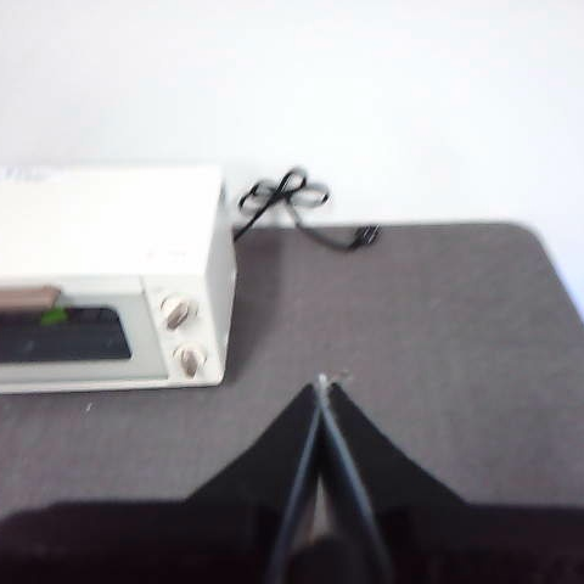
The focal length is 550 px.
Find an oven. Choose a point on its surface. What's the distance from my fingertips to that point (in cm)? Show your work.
Where the fingertips would meet: pixel (323, 396), depth: about 13.4 cm
Oven: pixel (77, 275), depth: about 54.2 cm
Forward = object depth - fingertip depth = 54.2 - 13.4 = 40.8 cm
Right of the fingertips: about -24.2 cm
Down from the fingertips: about -4.0 cm
Total distance = sqrt(forward^2 + right^2 + down^2) = sqrt(40.8^2 + (-24.2)^2 + (-4.0)^2) = 47.6 cm
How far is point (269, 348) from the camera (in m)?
0.744
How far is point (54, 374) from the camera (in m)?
0.640
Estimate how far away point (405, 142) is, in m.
0.867
